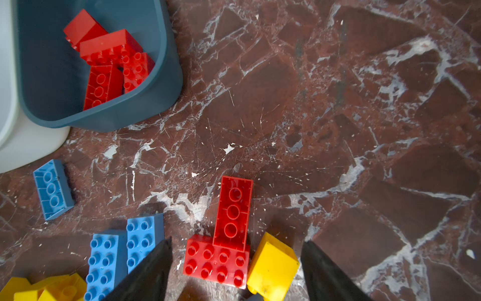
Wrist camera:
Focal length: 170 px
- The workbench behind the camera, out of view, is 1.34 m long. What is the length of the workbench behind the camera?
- The workbench behind the camera is 1.34 m long.
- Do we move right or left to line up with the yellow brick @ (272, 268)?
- That's right.
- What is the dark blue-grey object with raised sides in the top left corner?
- It is an open container, like a bin or bowl.
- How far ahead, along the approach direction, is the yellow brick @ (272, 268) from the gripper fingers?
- Looks like 2.7 centimeters.
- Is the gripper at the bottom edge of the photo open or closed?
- The gripper is open, with its two dark fingers apart.
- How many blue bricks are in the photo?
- Three blue bricks.
